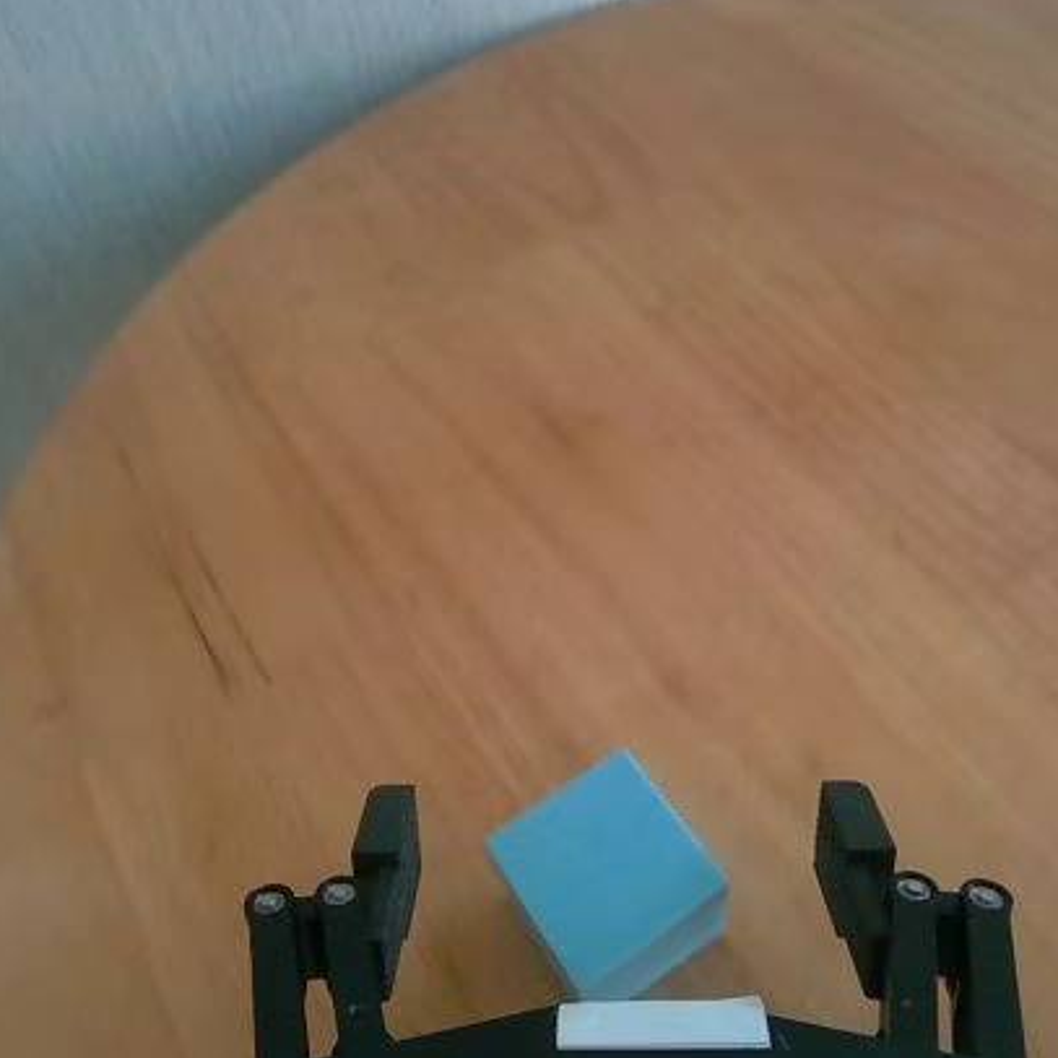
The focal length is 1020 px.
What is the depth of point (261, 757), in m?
0.22
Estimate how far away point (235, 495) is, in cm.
26.7
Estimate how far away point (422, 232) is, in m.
0.33
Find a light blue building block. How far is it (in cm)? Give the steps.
Pixel: (609, 874)
Opposite edges: (535, 933), (690, 831)
Size in the image = sqrt((690 - 535)^2 + (933 - 831)^2) = 186 px
Physical size: about 3.0 cm
Depth = focal length * physical size / size in the image = 1020 * 3.0 / 186 = 16.5 cm
